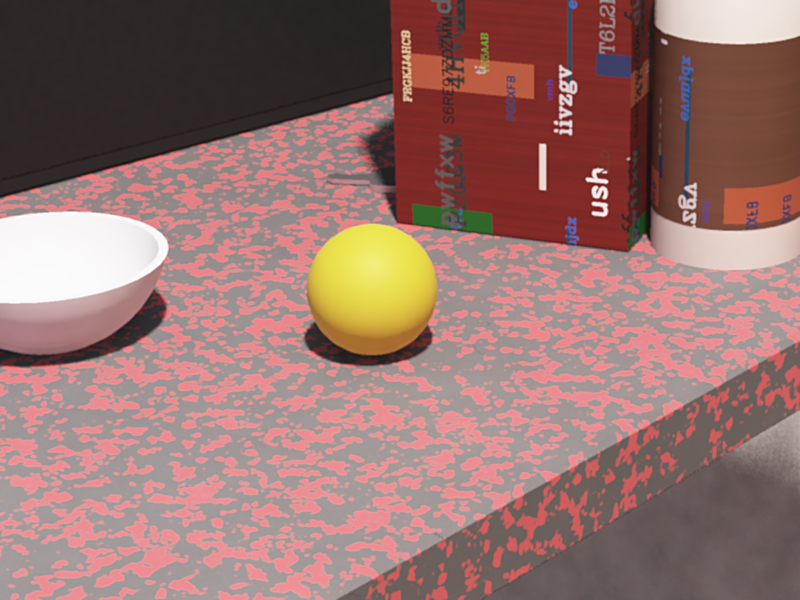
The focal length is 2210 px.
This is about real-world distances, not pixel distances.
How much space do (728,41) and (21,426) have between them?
10.71 inches

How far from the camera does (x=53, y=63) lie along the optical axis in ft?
2.846

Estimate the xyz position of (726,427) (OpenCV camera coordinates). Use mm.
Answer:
(105, 41, 711)

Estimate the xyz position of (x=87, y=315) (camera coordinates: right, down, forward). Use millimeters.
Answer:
(-101, 5, 711)

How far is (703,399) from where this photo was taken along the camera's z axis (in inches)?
27.43

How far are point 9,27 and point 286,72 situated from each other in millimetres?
141

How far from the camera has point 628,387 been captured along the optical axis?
697mm

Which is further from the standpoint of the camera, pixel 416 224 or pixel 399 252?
pixel 416 224

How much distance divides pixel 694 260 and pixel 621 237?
3.0 cm

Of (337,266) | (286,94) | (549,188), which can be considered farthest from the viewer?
(286,94)

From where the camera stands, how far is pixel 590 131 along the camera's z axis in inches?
31.19

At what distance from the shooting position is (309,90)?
958 mm

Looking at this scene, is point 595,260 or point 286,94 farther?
point 286,94

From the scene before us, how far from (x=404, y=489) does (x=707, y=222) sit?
7.78 inches

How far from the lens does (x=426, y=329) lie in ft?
2.442

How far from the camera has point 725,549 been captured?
5.034ft

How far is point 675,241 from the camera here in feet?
2.599
